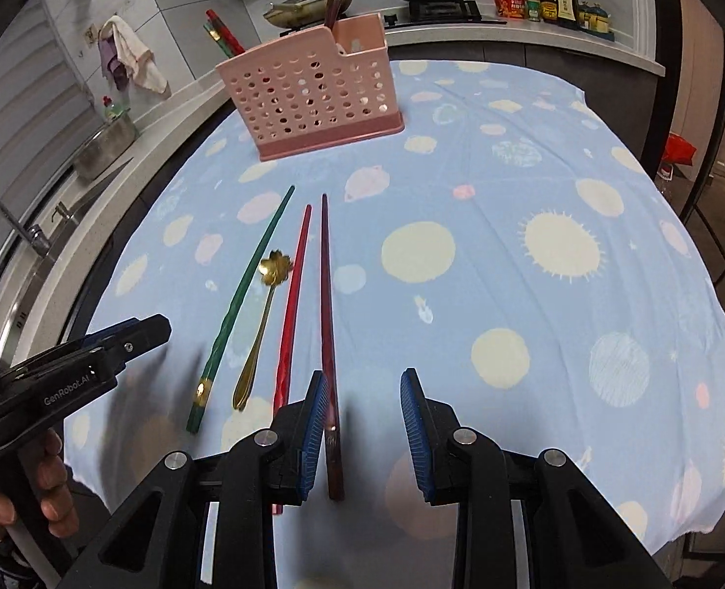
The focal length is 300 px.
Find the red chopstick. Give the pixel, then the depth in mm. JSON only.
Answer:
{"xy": [292, 299], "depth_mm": 208}

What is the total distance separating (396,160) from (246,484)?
286mm

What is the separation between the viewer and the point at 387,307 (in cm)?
18.7

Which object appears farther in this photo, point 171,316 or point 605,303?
point 171,316

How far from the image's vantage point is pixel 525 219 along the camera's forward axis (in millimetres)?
201

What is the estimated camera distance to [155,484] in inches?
2.02

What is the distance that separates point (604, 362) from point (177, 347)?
301 millimetres

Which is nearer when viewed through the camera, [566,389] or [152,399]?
[566,389]

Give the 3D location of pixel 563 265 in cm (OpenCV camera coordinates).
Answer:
(13.6, -2.1, 17.2)

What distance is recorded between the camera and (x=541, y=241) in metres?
0.187

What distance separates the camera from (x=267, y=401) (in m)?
0.169

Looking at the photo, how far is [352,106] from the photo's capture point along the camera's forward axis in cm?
28.8

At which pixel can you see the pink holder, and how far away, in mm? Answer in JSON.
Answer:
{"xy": [312, 98], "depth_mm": 278}

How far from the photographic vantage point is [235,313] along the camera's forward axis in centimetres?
21.5

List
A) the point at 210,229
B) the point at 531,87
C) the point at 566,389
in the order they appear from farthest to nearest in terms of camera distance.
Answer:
the point at 531,87 > the point at 210,229 > the point at 566,389

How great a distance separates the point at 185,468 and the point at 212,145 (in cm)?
53.8

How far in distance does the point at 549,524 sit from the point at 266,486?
0.069 metres

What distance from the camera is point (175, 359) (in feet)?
0.673

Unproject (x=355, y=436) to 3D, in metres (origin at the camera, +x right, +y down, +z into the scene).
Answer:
(-0.004, 0.074, 0.147)

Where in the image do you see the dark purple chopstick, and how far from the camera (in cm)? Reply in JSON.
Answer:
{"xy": [327, 319], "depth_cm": 19.2}

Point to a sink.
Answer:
(34, 231)
